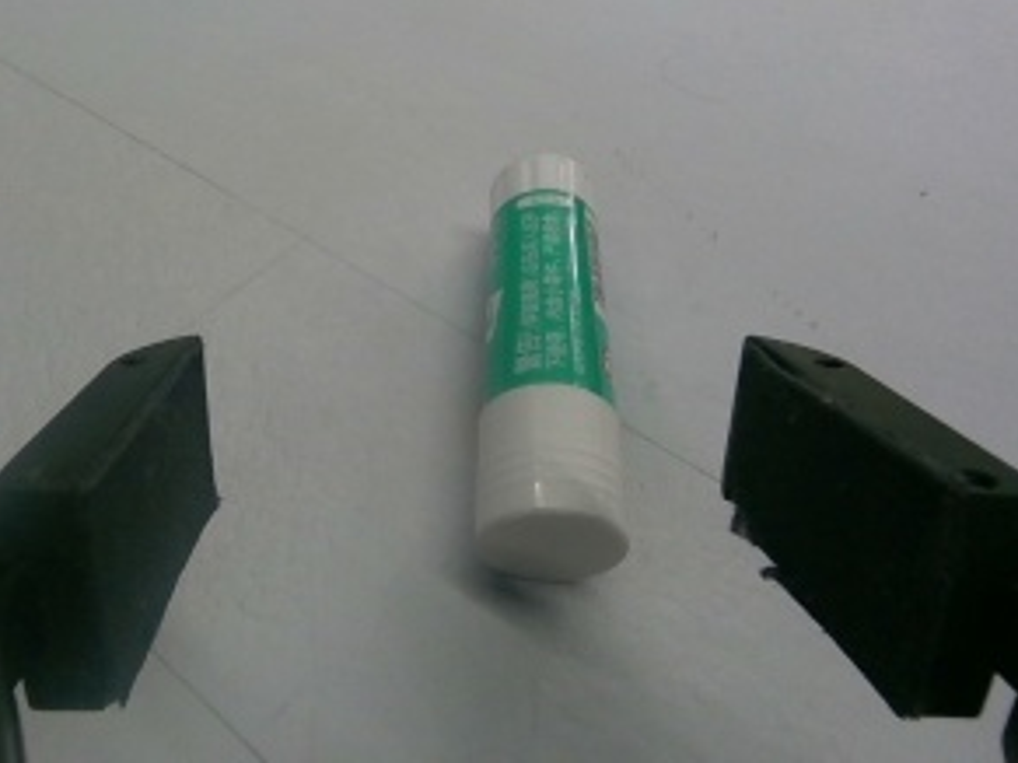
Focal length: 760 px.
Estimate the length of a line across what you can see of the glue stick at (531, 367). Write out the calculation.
Actual span ≈ 2.2 cm
Endpoints: (488, 367), (606, 367)
Apparent span = 606 - 488 = 118 px
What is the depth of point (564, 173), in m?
0.177
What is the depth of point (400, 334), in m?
0.178
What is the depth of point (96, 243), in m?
0.195
